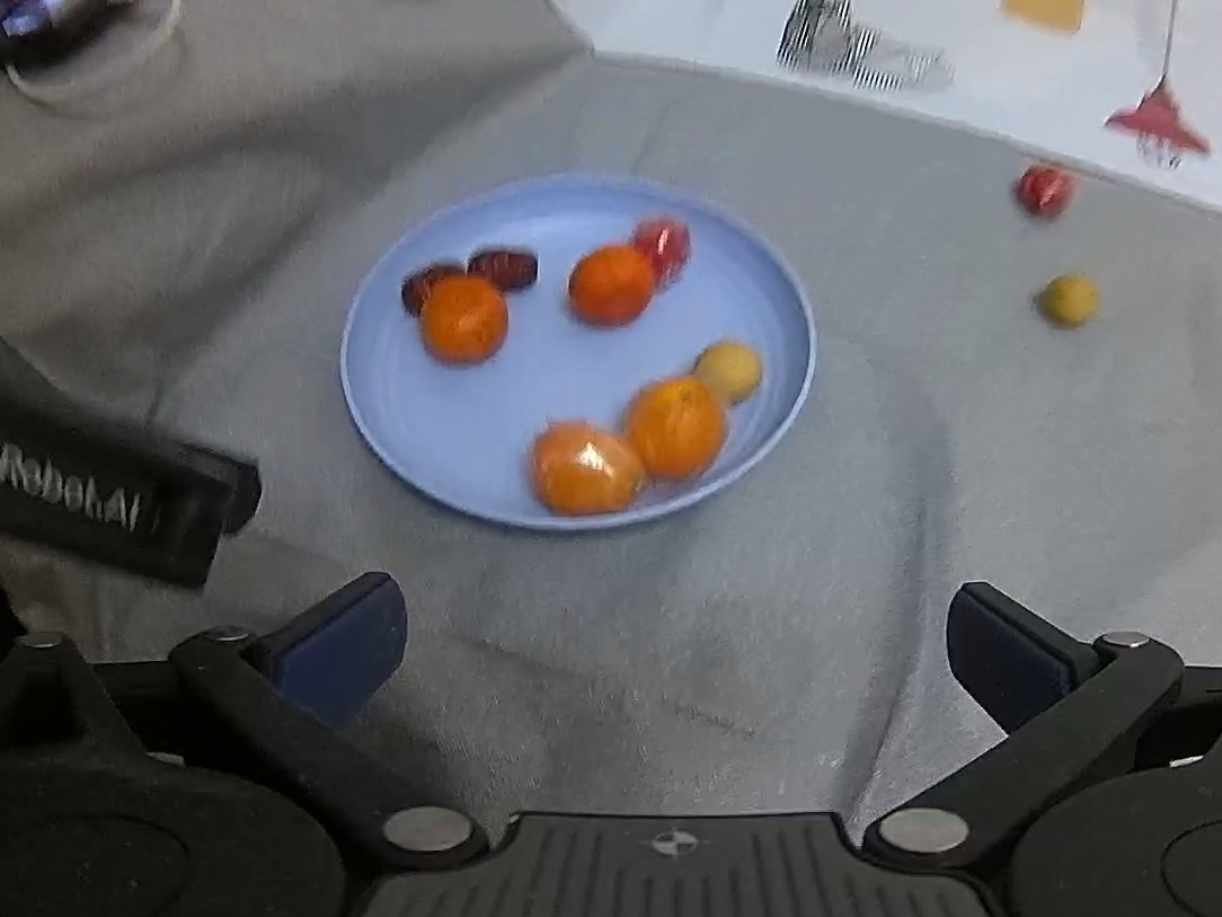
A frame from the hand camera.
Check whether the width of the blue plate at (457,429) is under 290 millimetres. yes
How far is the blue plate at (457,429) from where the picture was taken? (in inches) The blue plate at (457,429) sits about 13.2 inches away.
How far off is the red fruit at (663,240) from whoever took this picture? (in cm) The red fruit at (663,240) sits about 38.2 centimetres away.
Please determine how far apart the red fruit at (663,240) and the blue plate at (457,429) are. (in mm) They're about 127 millimetres apart.
